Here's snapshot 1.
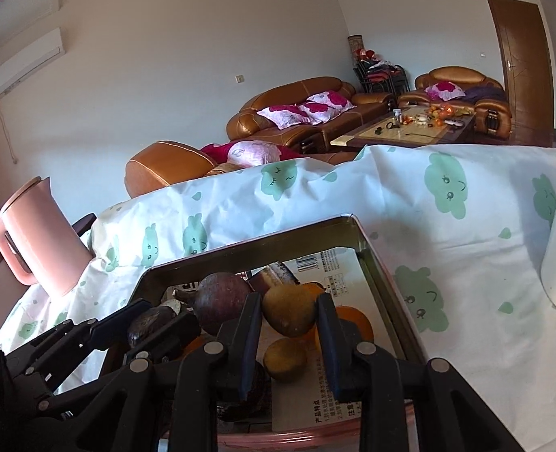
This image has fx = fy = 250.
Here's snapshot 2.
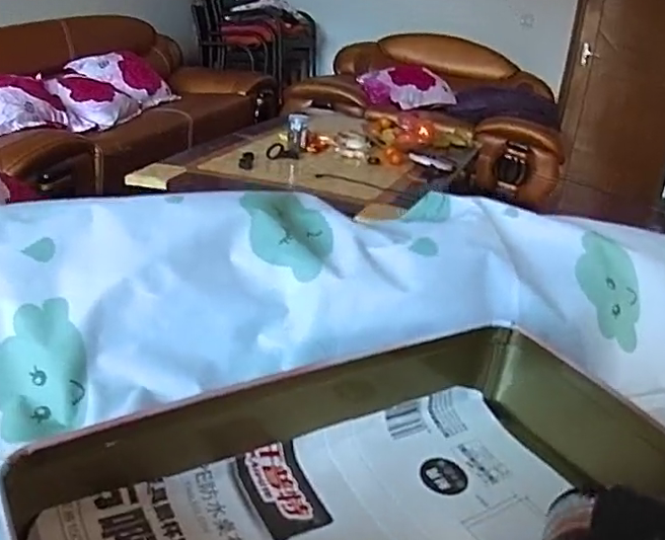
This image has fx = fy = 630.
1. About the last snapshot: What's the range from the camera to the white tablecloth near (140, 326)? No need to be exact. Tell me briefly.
Estimated at 24 cm.
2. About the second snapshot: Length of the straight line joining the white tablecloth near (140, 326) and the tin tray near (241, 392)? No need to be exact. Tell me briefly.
~8 cm
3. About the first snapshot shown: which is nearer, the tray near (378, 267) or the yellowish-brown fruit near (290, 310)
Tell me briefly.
It's the yellowish-brown fruit.
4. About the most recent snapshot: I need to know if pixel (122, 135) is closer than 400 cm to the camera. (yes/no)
yes
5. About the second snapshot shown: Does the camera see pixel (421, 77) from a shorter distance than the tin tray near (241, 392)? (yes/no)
no
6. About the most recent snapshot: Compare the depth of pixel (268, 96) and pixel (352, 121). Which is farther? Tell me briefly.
Pixel (268, 96) lies farther out.
